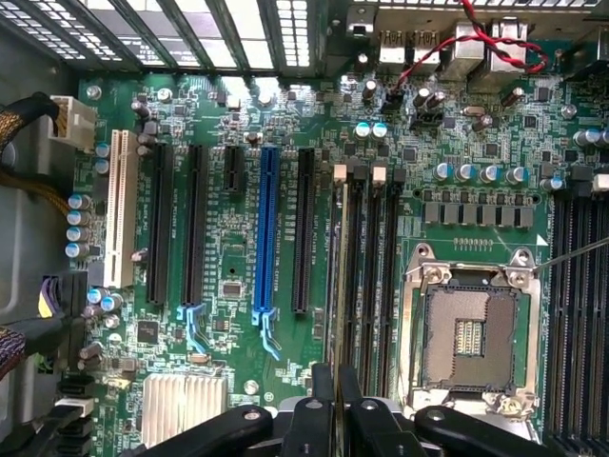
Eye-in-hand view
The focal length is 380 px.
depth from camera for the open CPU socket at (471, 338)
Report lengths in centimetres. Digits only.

21.1

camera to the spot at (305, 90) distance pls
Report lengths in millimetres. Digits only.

216

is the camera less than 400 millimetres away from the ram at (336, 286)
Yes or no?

yes

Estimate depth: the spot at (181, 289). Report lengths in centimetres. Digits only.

21.5

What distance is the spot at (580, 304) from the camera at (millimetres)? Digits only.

206

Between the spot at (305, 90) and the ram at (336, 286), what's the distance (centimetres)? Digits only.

11.3

